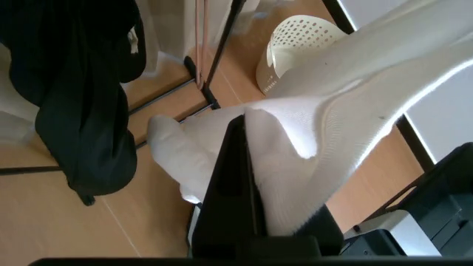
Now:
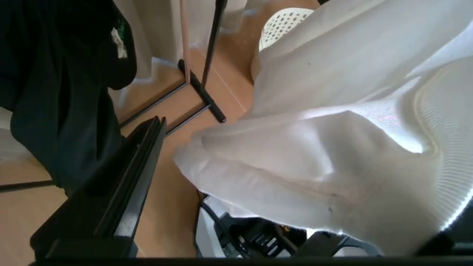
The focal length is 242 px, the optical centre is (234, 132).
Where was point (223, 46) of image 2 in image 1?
[230, 47]
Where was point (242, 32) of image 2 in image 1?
[250, 34]
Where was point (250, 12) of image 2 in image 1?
[260, 15]
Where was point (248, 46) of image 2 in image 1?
[256, 49]
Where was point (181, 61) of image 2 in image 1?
[187, 58]
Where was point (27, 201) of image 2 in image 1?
[22, 185]
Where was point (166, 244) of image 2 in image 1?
[158, 239]
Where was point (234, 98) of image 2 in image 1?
[237, 99]
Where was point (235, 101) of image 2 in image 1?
[238, 102]
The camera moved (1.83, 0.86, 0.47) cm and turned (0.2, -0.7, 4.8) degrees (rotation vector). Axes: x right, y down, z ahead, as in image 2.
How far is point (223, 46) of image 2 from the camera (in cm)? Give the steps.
Match in image 1: (230, 47)
Lens distortion: small
Without the rotation = (230, 47) rotated by (-0.2, 0.7, -4.8) degrees = (226, 48)
Disparity in x = 226 − 223 = 3 px, too small to triangulate
Depth ≈ 136.4 cm
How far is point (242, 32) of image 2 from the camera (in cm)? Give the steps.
Match in image 1: (250, 34)
Lens distortion: small
Without the rotation = (250, 34) rotated by (-0.2, 0.7, -4.8) degrees = (245, 34)
Disparity in x = 245 − 242 = 3 px, too small to triangulate
Depth ≈ 140.4 cm
